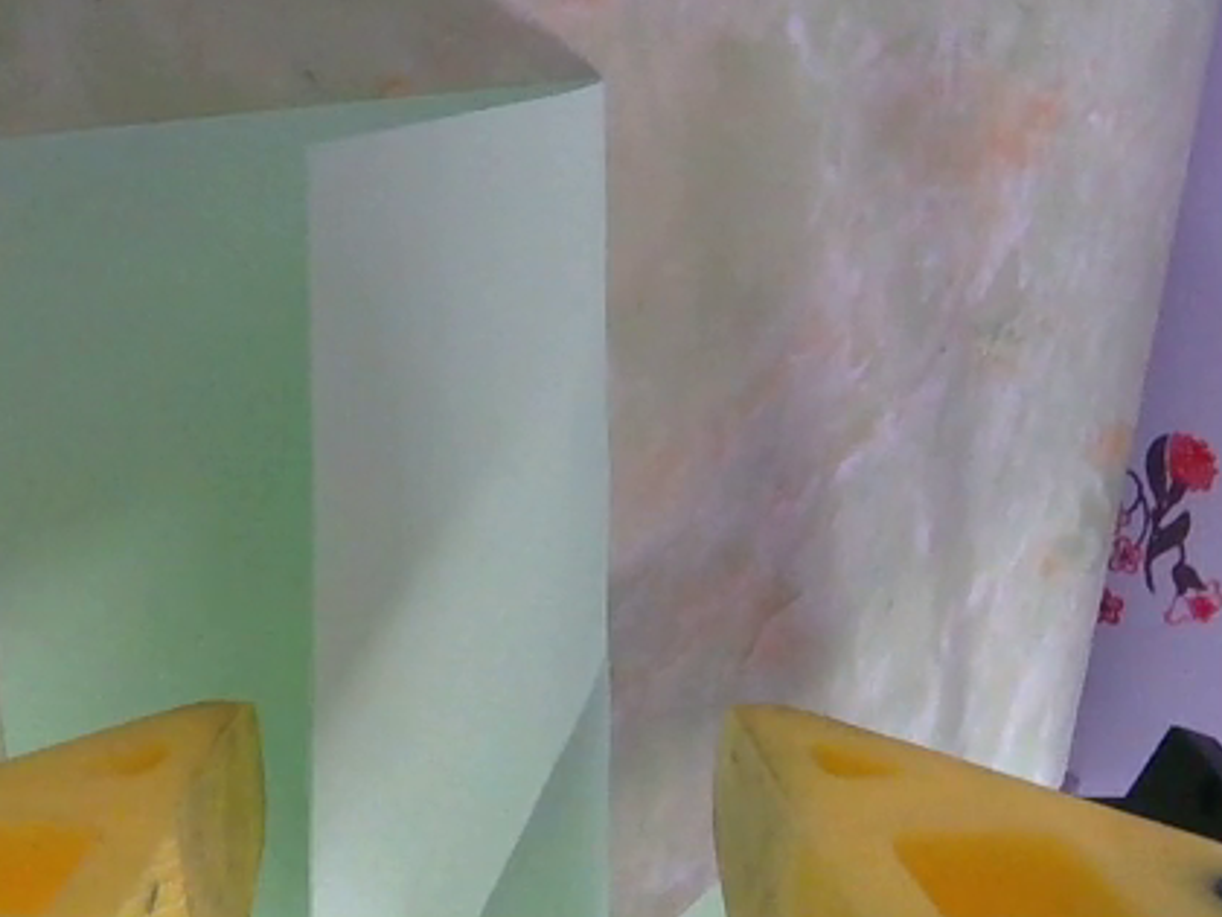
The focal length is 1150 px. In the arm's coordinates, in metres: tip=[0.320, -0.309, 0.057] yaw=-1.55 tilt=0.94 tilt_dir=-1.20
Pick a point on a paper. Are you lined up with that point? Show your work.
Paper: pixel (277, 359)
Where the gripper would land if lowered straight down: (184, 557)
Offset right in the picture ≈ 0.012 m
Offset up in the picture ≈ 0.020 m
Picture right, in the arm's axes = (cos(yaw), sin(yaw)) = (cos(-1.55), sin(-1.55)) = (0.021, -1.000)
Picture up, in the arm's axes = (-sin(yaw), cos(yaw)) = (1.000, 0.021)
Move = offset right × picture right + offset up × picture up = 0.012 × (0.021, -1.000) + 0.020 × (1.000, 0.021) = (0.020, -0.012) m
Goal = tip + move = (0.320, -0.309) + (0.020, -0.012) = (0.340, -0.321) m
Distance to move = √(0.020² + (-0.012)²) = 0.023 m
Lined up (within 0.02 m)? 0.023 ≥ 0.02, so no
